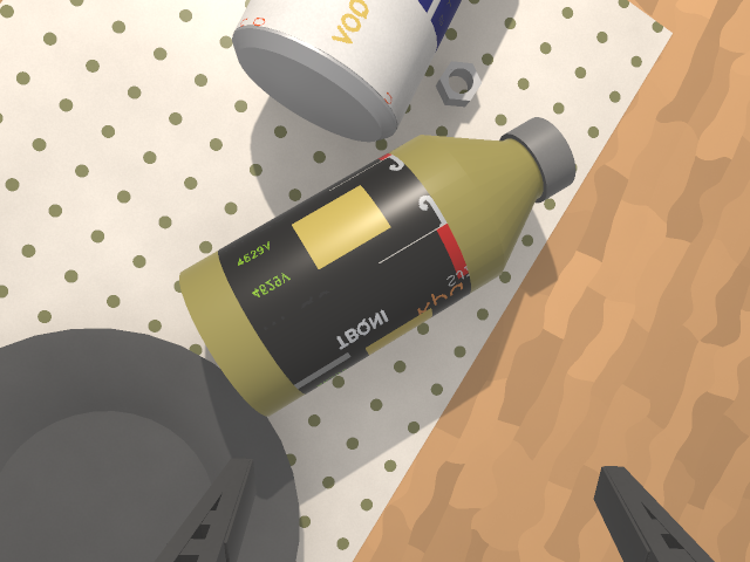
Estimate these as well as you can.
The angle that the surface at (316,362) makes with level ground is 41°.
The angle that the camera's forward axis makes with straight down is 6°.
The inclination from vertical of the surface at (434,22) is 31°.
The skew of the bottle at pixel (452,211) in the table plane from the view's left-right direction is 31°.
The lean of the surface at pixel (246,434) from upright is 76°.
